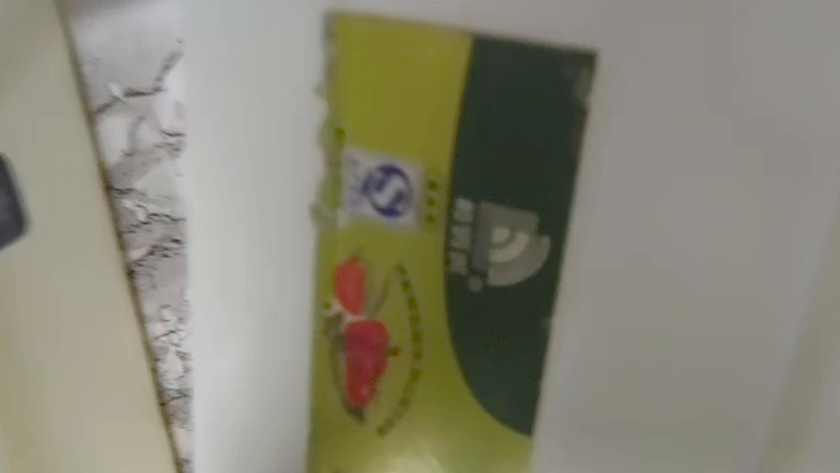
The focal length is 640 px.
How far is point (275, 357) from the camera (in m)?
0.080
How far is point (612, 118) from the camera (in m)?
0.063
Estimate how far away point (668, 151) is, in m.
0.063
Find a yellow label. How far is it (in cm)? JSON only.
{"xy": [454, 137], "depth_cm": 6.7}
